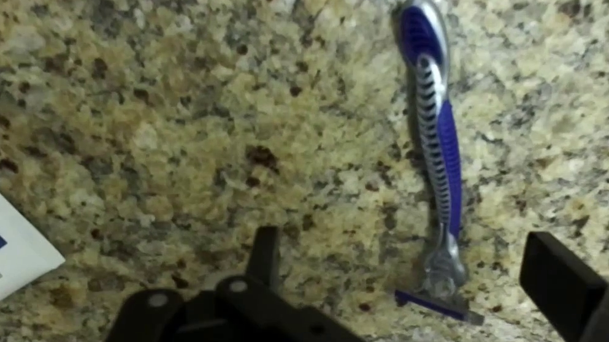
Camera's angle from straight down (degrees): 20 deg
